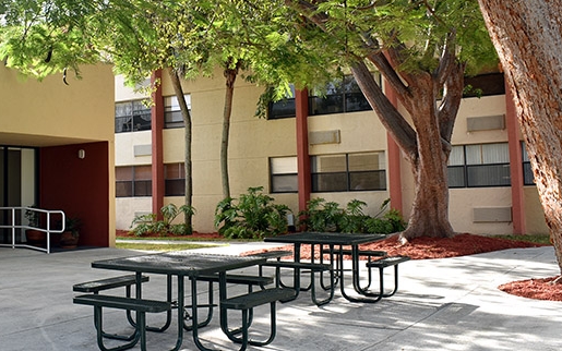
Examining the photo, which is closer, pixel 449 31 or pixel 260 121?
pixel 449 31

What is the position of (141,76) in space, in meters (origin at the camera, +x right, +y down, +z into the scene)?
(-4.33, -3.06, 19.62)

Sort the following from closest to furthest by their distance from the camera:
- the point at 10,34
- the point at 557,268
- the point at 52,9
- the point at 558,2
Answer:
the point at 558,2 < the point at 52,9 < the point at 10,34 < the point at 557,268

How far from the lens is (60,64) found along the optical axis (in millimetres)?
10553

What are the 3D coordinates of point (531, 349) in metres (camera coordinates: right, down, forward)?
(2.28, 1.58, 6.04)

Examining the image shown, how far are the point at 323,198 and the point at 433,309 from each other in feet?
46.5

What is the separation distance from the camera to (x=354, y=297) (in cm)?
902

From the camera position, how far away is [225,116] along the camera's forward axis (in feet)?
74.9

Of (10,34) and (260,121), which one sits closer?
(10,34)

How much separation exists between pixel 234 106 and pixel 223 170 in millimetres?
3126

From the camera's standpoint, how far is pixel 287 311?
7999 millimetres

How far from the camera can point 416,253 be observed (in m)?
14.7

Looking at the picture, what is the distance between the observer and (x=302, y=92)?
22826mm

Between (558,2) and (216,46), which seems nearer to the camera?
(558,2)

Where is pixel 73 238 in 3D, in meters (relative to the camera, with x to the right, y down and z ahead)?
(-5.43, 1.64, 16.63)

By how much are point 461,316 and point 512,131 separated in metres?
13.5

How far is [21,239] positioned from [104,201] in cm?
270

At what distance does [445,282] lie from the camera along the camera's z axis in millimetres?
10514

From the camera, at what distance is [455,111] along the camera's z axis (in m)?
16.6

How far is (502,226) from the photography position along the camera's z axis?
66.3 ft

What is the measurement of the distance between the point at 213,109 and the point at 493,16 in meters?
22.6

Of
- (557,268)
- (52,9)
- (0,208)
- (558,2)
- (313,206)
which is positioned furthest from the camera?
(313,206)

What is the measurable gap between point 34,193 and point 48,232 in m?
3.82
